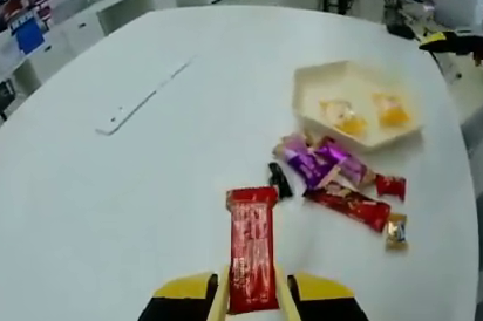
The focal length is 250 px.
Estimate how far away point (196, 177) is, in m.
0.305
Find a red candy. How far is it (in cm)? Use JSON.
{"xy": [250, 204], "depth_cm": 16.0}
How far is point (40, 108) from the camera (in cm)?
51.2
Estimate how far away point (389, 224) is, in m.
0.232
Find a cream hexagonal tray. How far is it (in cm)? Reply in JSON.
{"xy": [346, 81], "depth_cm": 40.8}
